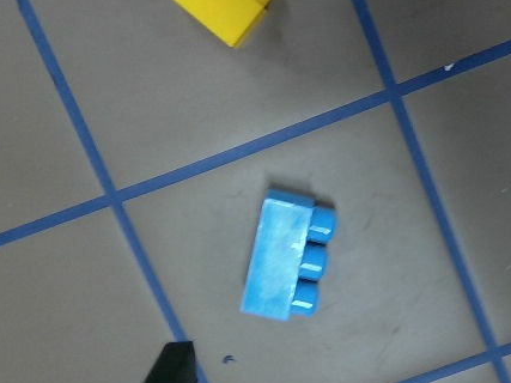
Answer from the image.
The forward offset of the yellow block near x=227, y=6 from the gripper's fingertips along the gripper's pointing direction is 0.248 metres.
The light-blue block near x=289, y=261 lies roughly 0.268 metres from the fingertips.
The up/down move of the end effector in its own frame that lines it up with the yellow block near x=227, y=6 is 0.134 metres up.
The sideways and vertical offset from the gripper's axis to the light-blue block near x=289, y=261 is 0.042 metres left and 0.055 metres down.
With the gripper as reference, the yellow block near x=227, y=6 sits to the left.
